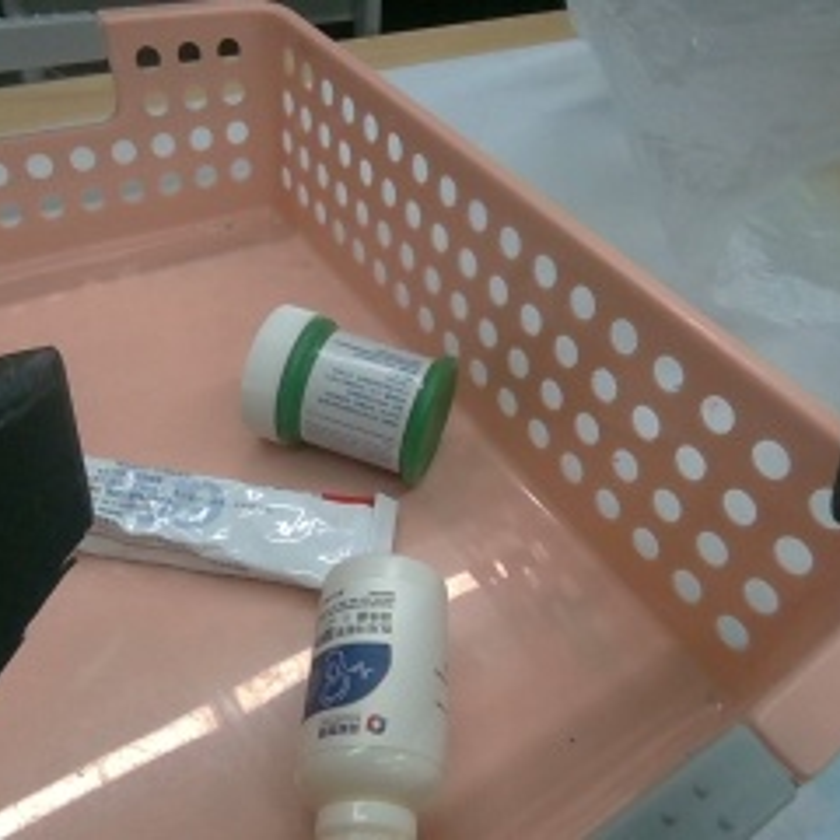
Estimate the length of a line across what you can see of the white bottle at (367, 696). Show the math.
True span: about 2.9 cm
Endpoints: (310, 691), (445, 705)
Apparent span = sqrt((445 - 310)^2 + (705 - 691)^2) = 136 px
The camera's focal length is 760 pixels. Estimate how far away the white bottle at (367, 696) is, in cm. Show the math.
Depth = focal length * true span / apparent span = 760 * 2.9 / 136 = 16.2 cm
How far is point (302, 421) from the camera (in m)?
0.217
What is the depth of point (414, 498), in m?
0.228
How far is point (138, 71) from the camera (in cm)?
26.9
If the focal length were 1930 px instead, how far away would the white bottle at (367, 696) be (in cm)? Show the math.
Depth = focal length * true span / apparent span = 1930 * 2.9 / 136 = 41.2 cm
